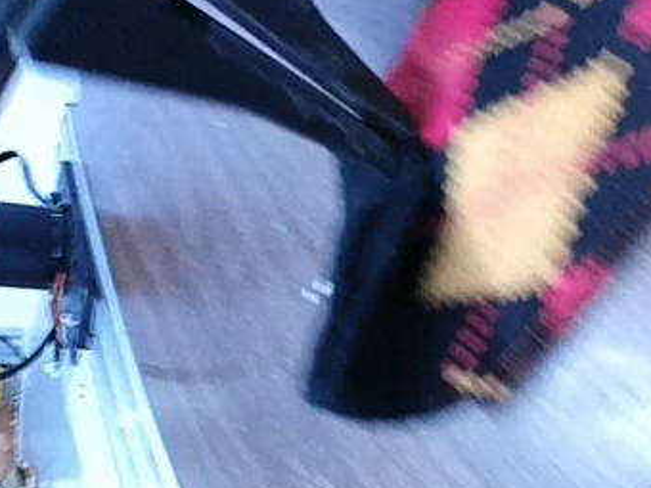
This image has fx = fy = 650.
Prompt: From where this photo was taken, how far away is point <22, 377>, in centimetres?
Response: 74.6 centimetres

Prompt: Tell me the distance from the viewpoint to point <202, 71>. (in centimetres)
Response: 10.8 centimetres

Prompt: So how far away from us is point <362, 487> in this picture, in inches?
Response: 5.8 inches

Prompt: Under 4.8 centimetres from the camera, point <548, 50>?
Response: nope

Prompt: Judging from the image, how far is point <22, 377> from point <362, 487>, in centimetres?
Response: 72.4 centimetres

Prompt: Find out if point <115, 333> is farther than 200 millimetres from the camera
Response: yep

